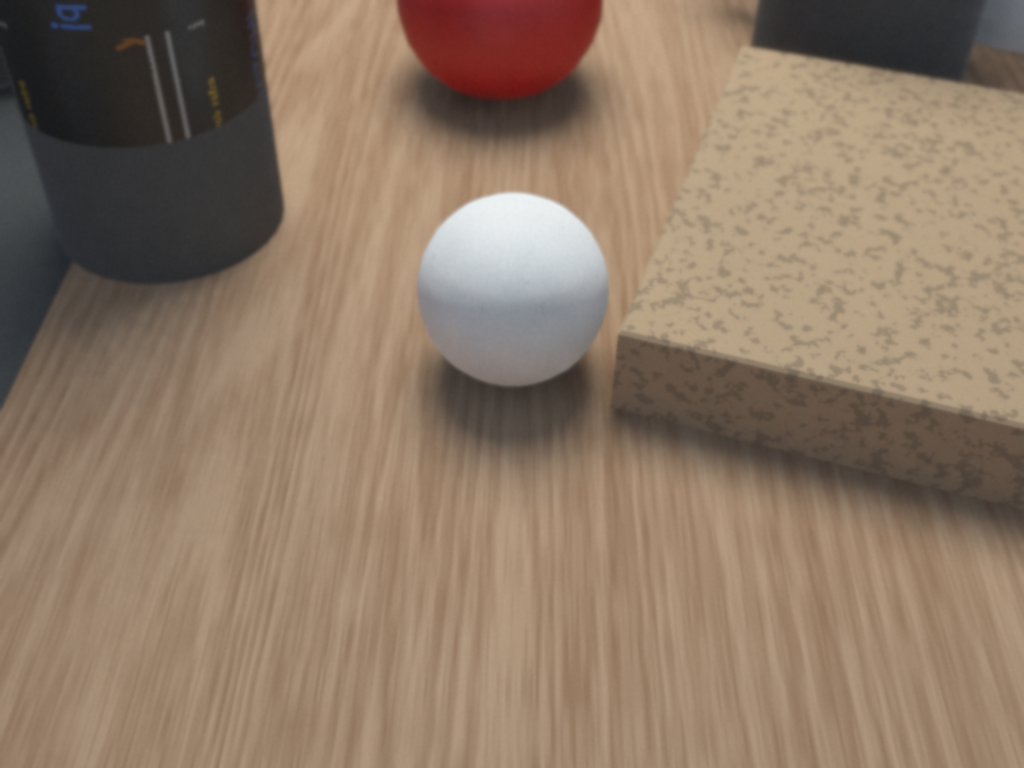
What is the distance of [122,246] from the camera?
28.9 cm

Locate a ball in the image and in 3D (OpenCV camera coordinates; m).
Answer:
(513, 289), at (0.000, -0.019, 0.242)

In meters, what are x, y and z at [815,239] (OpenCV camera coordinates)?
(0.071, -0.034, 0.275)

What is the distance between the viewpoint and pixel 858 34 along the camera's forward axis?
1.136 feet

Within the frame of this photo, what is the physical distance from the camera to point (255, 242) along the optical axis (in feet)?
0.999

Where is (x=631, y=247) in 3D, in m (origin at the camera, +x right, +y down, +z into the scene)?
(0.032, -0.036, 0.311)

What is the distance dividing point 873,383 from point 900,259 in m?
0.044

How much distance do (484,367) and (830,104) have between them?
136 mm

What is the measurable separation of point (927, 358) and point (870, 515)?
0.115 feet

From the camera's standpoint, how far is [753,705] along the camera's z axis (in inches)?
8.34

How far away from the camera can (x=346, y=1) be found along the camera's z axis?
1.352 feet

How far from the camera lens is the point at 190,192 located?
0.924 ft

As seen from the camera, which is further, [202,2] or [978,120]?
[978,120]

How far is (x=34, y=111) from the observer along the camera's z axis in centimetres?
26.9

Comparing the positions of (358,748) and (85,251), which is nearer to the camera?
(358,748)

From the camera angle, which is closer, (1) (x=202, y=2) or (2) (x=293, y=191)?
(1) (x=202, y=2)

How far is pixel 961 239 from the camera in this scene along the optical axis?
27.6 centimetres

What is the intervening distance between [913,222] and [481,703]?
156 millimetres
